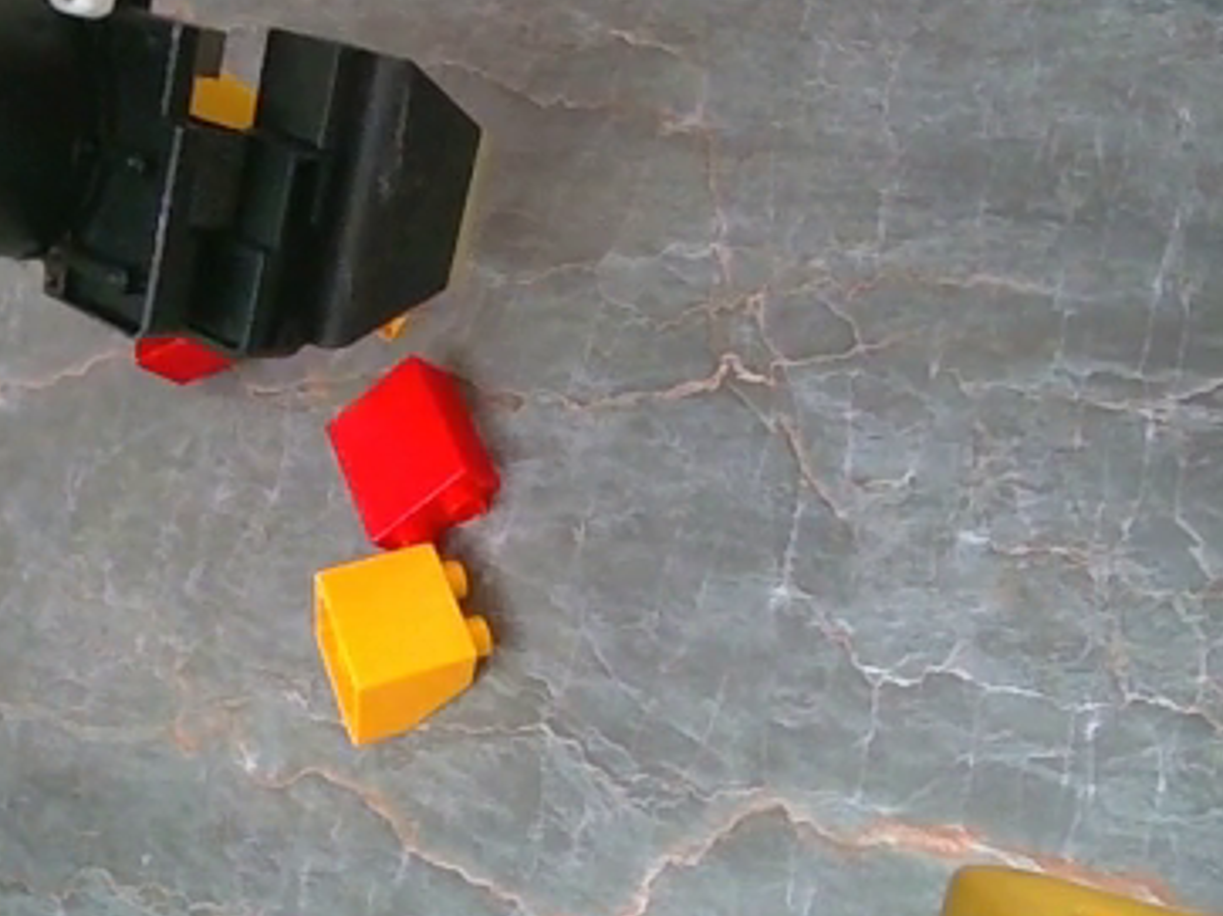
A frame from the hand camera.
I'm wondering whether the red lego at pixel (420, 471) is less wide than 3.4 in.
Yep
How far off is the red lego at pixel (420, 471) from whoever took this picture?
Looks like 31.7 cm.
